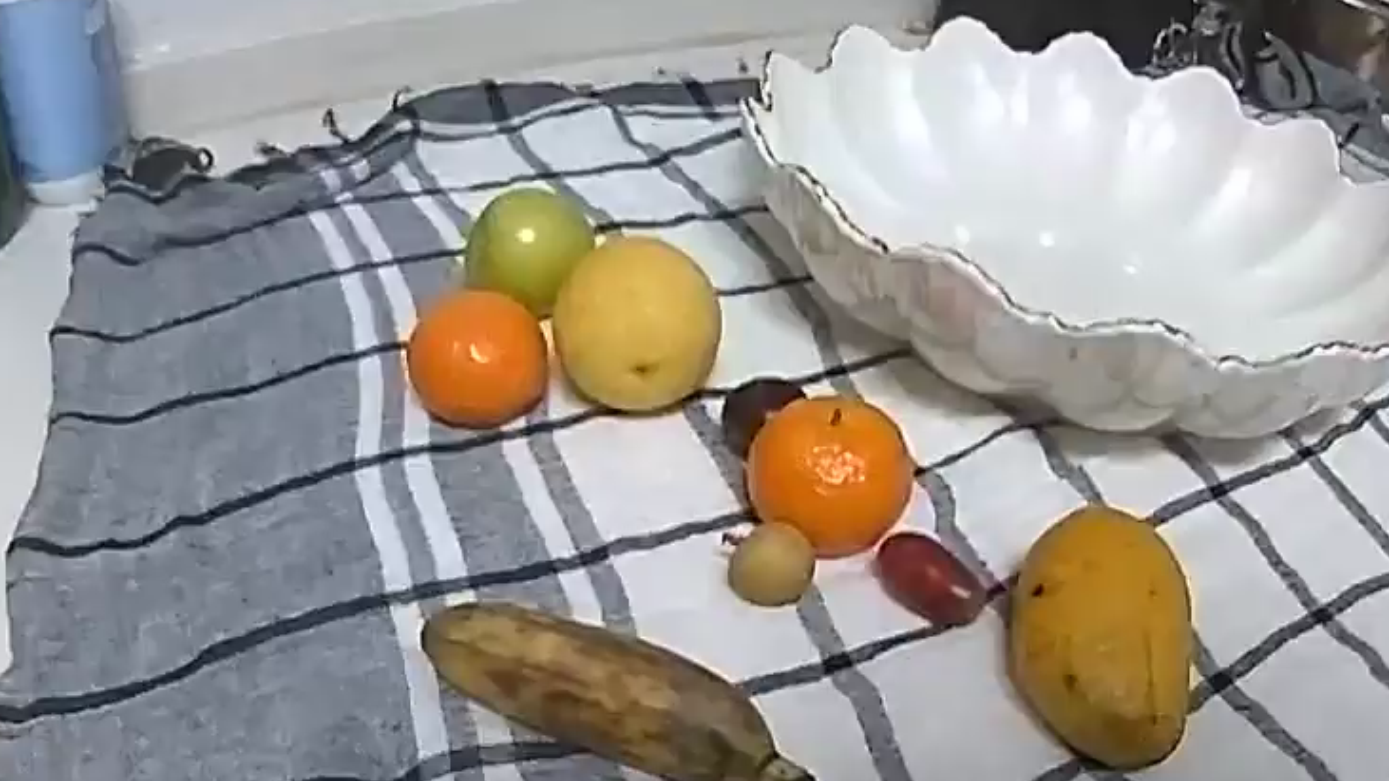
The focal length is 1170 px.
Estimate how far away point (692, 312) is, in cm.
36.4
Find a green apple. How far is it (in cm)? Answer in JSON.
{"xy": [529, 238], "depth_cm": 40.0}
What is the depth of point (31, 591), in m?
0.306
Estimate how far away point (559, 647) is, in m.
0.274
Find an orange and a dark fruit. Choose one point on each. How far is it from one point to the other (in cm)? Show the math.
Orange: at (825, 470), depth ≈ 32.2 cm
Dark fruit: at (930, 582), depth ≈ 31.6 cm
Gap in the image plane ≈ 4.2 cm
Depth gap = 32.2 − 31.6 = 0.6 cm
Distance = √(gap in the image plane² + depth gap²) = √(4.2² + 0.6²) = 4.2 cm
